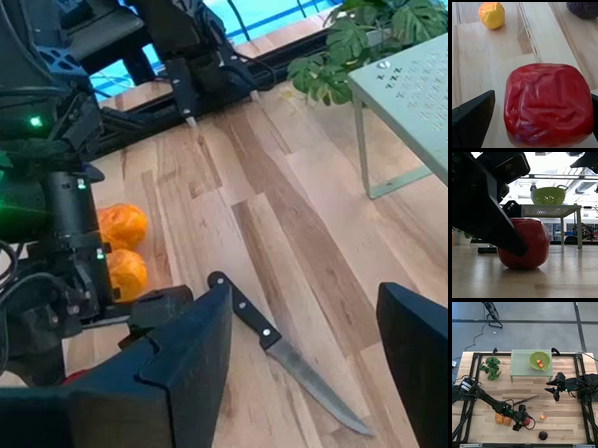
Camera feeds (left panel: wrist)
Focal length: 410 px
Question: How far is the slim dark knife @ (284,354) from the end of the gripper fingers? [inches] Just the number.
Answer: 10.4

